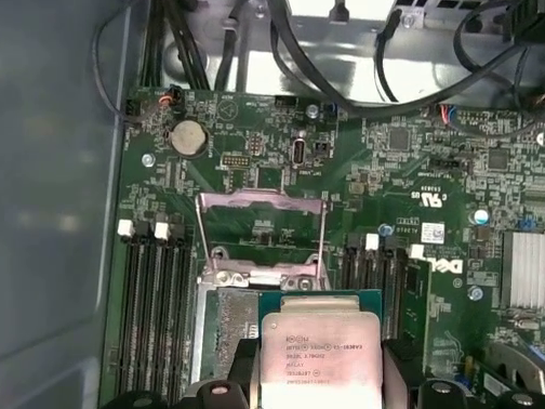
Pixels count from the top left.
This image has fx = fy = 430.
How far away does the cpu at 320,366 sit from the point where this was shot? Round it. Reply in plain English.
0.15 m.
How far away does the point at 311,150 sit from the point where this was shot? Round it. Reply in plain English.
0.25 m.
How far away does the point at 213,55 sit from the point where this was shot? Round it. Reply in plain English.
0.27 m.
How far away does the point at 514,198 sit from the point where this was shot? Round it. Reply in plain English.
0.24 m.
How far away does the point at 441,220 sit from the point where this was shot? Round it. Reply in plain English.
0.24 m.
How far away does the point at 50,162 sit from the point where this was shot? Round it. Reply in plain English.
0.19 m.
